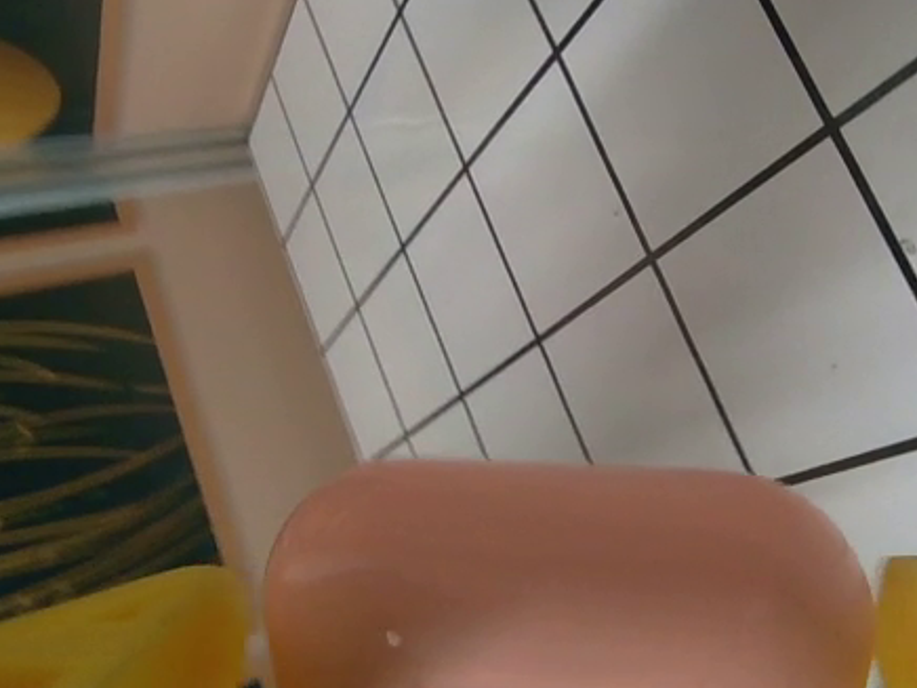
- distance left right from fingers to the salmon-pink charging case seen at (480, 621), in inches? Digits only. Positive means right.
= -0.3
